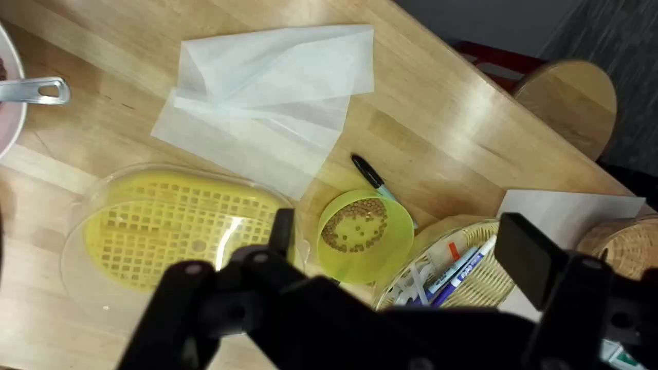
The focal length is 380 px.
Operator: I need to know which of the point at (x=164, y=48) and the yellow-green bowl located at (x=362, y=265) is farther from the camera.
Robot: the yellow-green bowl located at (x=362, y=265)
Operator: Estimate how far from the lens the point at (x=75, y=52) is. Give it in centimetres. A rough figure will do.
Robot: about 38 centimetres
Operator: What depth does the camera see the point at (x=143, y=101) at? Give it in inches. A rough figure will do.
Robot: about 16 inches
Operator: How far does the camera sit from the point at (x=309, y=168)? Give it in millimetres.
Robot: about 489 millimetres
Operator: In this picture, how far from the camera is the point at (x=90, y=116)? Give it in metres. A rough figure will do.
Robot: about 0.41 metres
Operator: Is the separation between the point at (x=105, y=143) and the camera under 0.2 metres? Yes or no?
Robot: no
